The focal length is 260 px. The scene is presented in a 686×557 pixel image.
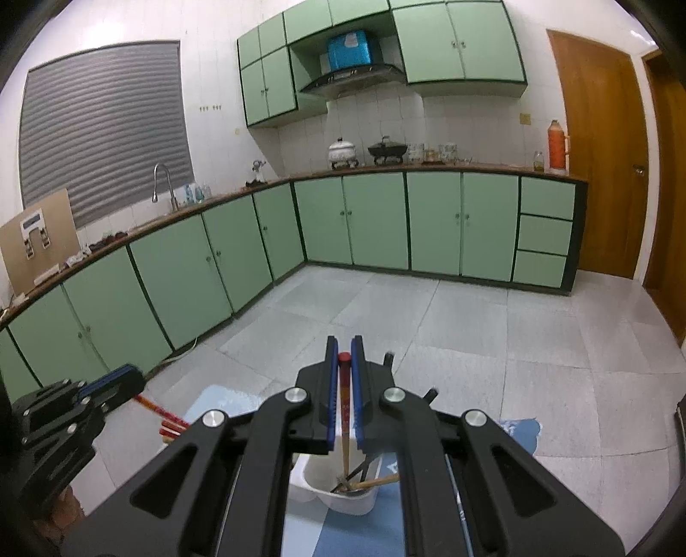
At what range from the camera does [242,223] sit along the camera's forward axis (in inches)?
64.68

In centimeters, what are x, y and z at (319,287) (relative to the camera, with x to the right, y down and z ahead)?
(-18.2, 5.2, 193.5)

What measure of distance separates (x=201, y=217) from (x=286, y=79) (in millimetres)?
1373

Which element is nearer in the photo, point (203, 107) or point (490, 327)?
point (490, 327)

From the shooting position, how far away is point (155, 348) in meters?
1.199

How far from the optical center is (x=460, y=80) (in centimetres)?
115.4

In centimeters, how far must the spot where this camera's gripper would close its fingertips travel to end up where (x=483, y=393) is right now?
105.8

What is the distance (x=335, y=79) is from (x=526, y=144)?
1505mm

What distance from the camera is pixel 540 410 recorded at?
2.414 ft

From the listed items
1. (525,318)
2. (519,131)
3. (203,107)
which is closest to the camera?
(525,318)

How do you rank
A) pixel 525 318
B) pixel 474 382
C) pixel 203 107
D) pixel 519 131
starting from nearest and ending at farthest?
pixel 474 382 → pixel 525 318 → pixel 519 131 → pixel 203 107

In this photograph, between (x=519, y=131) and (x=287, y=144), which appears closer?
(x=519, y=131)

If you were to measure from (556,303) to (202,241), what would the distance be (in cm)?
223.7

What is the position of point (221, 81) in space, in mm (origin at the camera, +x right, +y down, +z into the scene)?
(-1121, -1827, 1690)

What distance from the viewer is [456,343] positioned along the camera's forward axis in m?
1.204

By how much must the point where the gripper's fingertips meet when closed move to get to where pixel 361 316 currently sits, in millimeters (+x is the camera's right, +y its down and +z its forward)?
(103, 177, 1410)

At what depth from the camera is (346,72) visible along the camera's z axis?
1.427 meters

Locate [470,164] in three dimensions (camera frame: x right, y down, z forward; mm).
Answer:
(813, -746, 1436)

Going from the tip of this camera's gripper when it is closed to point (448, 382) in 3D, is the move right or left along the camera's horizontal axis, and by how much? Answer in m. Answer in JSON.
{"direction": "right", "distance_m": 0.447}

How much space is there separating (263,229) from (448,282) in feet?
4.516

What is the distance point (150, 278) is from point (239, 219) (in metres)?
0.712

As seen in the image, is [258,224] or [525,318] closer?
[525,318]

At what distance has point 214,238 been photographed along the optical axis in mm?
1452

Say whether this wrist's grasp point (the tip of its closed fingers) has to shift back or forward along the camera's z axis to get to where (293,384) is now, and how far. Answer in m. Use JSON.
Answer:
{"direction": "forward", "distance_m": 0.996}

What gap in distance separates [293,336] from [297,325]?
0.092 meters

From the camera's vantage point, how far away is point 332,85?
5.268ft

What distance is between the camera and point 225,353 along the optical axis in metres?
1.361
